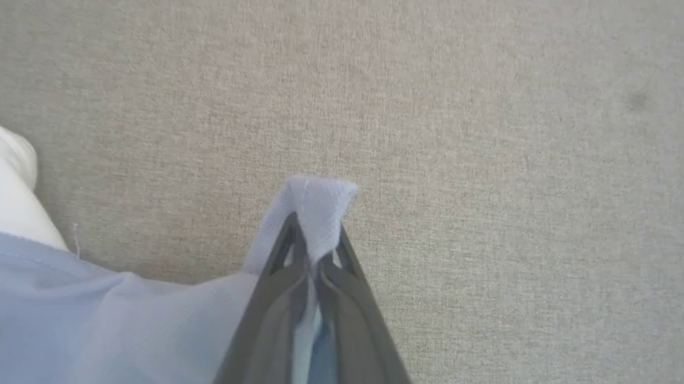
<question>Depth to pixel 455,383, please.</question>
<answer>It's 174 millimetres away.</answer>
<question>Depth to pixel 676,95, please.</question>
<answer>It's 247 millimetres away.</answer>
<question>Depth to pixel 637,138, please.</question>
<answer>It's 230 millimetres away.</answer>
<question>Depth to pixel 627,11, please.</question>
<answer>It's 253 millimetres away.</answer>
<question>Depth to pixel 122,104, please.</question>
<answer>It's 158 millimetres away.</answer>
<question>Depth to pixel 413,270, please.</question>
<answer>It's 177 millimetres away.</answer>
